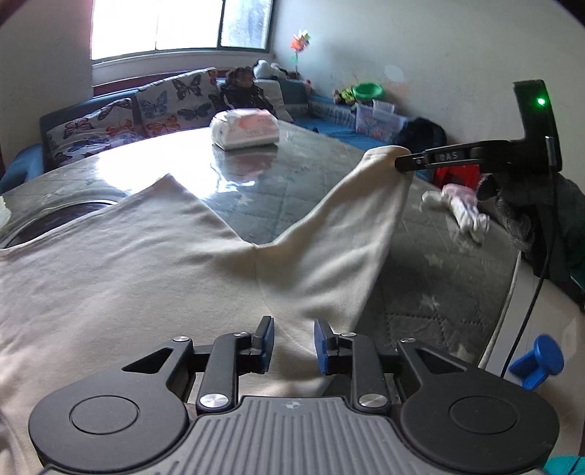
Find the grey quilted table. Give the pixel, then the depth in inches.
column 439, row 292, 9.4 inches
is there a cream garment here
yes
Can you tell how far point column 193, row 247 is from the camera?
roughly 9.5 inches
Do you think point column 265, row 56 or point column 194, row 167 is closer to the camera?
point column 194, row 167
